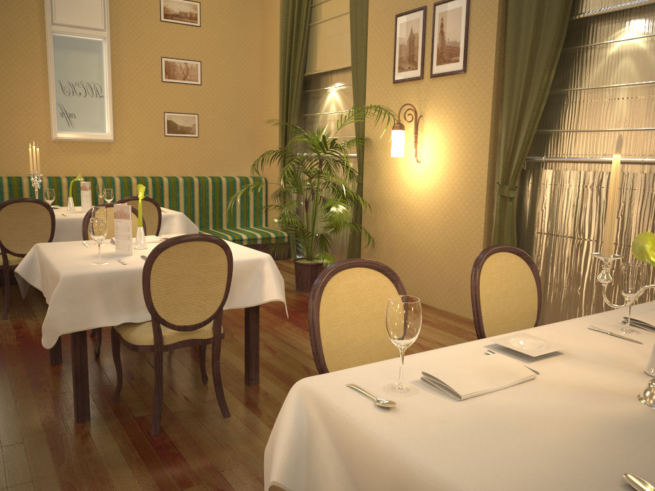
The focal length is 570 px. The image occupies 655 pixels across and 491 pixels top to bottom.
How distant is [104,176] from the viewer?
22.0 ft

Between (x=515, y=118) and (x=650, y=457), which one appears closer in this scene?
(x=650, y=457)

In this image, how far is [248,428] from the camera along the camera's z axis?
2761mm

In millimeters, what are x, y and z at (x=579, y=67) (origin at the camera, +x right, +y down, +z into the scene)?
(1782, -1261, 4015)

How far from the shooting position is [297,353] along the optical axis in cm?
381

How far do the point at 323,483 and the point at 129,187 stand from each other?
6.02 meters

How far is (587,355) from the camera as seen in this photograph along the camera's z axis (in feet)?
5.45

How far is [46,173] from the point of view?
6374 mm

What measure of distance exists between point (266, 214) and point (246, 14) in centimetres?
262

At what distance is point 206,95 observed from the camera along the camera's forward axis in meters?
7.24

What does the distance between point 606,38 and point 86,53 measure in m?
5.40

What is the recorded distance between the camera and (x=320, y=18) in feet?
21.6

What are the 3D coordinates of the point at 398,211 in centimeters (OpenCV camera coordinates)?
(68, -32, 543)

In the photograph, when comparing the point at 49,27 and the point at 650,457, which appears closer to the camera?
the point at 650,457

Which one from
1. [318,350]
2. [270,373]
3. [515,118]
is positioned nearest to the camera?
[318,350]

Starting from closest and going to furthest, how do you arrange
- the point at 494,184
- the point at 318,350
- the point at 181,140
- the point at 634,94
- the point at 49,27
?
1. the point at 318,350
2. the point at 634,94
3. the point at 494,184
4. the point at 49,27
5. the point at 181,140

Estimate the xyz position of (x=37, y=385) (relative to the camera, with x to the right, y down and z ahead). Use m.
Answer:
(-1.64, 0.79, 3.20)

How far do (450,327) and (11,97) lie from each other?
516 cm

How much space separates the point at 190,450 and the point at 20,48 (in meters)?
5.37

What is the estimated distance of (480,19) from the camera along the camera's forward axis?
4.44 m

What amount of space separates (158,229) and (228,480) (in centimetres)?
307

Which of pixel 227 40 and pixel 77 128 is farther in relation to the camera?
pixel 227 40

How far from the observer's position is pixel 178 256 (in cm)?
259
